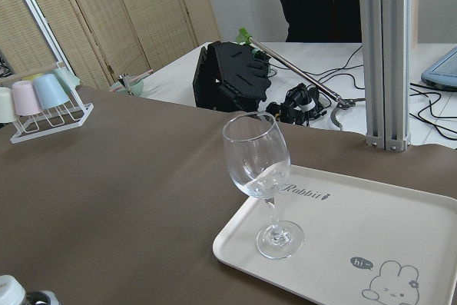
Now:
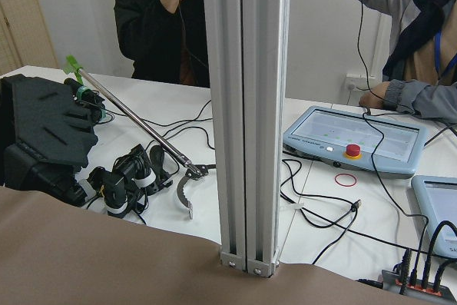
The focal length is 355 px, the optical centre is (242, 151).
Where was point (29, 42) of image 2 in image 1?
[202, 26]
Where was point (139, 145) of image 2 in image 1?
[302, 83]
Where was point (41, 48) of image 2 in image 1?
[210, 29]
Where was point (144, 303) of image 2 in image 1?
[316, 164]
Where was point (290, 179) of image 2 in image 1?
[429, 107]
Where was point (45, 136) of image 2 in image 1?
[239, 80]
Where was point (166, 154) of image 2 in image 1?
[320, 94]
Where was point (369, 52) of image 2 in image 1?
out of view
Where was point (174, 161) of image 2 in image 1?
[327, 99]
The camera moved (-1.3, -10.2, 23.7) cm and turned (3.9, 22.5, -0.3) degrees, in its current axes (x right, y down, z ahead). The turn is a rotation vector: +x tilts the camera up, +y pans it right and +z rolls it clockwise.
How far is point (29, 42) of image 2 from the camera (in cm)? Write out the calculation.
Same point in image 1: (202, 26)
Lens distortion: small
With the camera's turn undone = (202, 26) rotated by (-3.9, -22.5, 0.3) degrees = (49, 38)
Shift in x = 49 - 29 = 20 px
Pixels from centre = 49 - 242 = -193 px
Depth = (focal length * move right - pixels from centre * move ahead) / shift = (355 * (-1.3) - (-193) * 23.7) / 20 = (-461.5 - (-4574.1)) / 20 = 4112.6 / 20 = 205.6 cm
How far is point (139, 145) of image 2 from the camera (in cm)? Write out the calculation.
Same point in image 1: (302, 83)
Lens distortion: small
With the camera's turn undone = (302, 83) rotated by (-3.9, -22.5, 0.3) degrees = (161, 107)
Shift in y = 107 - 145 = -38 px
Pixels from centre = 107 - 151 = -44 px
Depth = (focal length * move down - pixels from centre * move ahead) / shift = (355 * (-10.2) - (-44) * 23.7) / (-38) = (-3621 - (-1042.8)) / (-38) = -2578.2 / (-38) = 67.8 cm
